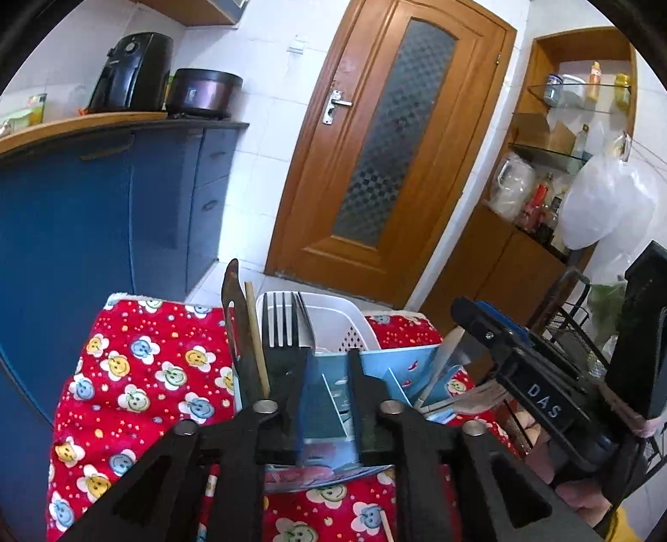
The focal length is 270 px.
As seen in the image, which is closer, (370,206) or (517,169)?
(517,169)

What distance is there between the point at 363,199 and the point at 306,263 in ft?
1.528

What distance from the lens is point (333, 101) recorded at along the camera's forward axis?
1051mm

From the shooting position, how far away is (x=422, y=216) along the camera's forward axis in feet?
4.370

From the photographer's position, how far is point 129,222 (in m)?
0.523

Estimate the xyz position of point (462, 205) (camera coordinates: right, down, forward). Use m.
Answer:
(0.688, -0.359, 1.280)

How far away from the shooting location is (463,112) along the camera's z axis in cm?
105.4

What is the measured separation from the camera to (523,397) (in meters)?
0.089

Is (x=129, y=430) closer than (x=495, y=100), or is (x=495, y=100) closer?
(x=129, y=430)

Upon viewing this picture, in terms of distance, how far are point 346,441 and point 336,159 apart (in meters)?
1.247

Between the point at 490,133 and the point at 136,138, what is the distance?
148.1 cm

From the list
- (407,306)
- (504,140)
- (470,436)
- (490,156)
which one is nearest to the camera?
(470,436)

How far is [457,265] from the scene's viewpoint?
47.23 inches

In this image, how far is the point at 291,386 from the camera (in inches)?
3.38

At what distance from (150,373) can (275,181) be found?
1.164 meters

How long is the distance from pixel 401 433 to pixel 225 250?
1510 millimetres

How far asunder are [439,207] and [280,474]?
138.9 centimetres

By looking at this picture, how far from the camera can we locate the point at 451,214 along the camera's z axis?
131.4 centimetres

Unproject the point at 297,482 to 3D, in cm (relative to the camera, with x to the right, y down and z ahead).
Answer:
(-2.8, 16.4, 15.9)

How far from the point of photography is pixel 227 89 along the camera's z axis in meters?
0.808

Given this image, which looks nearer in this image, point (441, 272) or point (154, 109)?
point (154, 109)

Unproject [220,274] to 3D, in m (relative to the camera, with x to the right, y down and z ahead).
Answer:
(-0.614, 0.015, 1.366)

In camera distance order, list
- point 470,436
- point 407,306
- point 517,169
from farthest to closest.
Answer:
point 407,306, point 517,169, point 470,436
